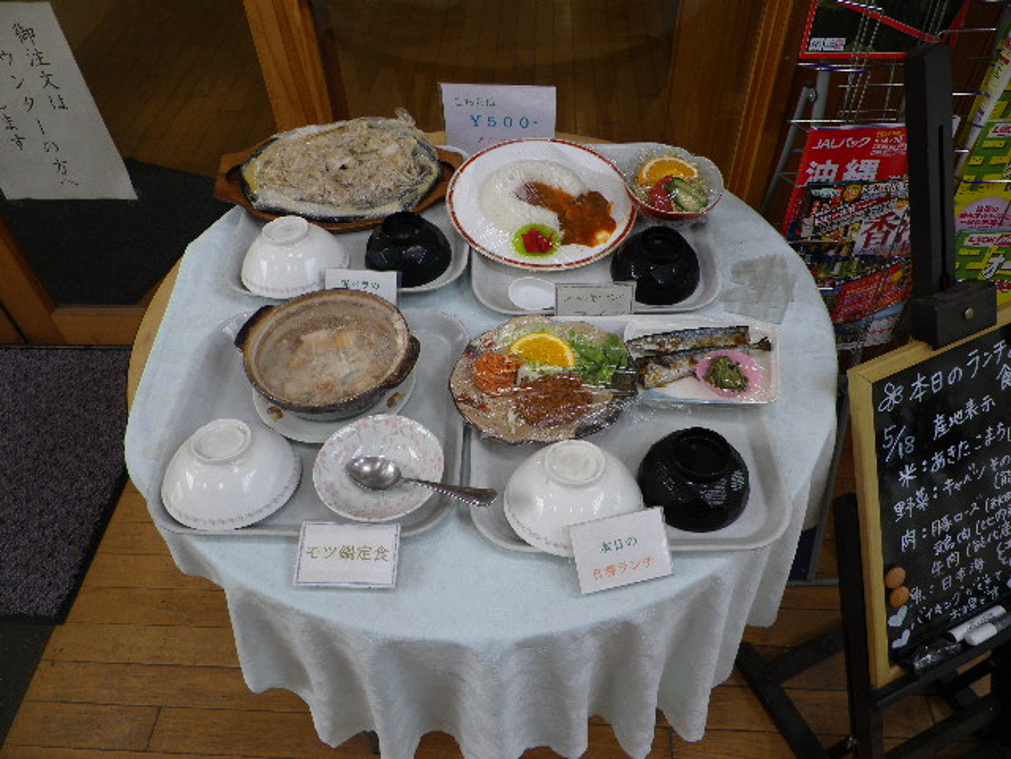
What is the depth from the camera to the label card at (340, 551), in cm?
81.5
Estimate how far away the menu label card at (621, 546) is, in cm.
78.9
